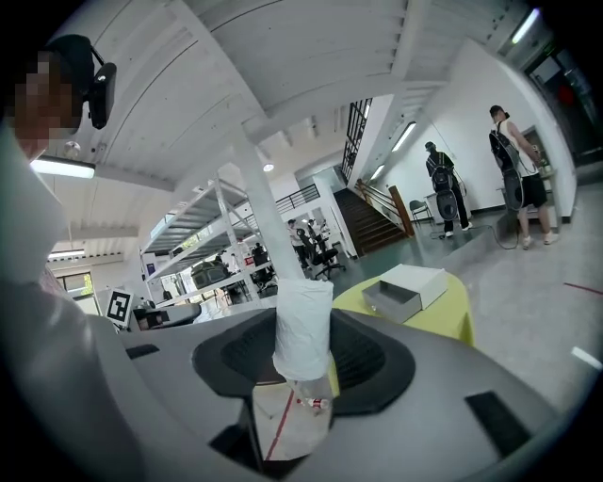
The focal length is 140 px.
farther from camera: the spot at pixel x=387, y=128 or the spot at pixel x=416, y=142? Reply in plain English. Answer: Farther: the spot at pixel x=416, y=142
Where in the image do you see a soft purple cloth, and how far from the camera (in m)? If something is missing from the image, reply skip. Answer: skip
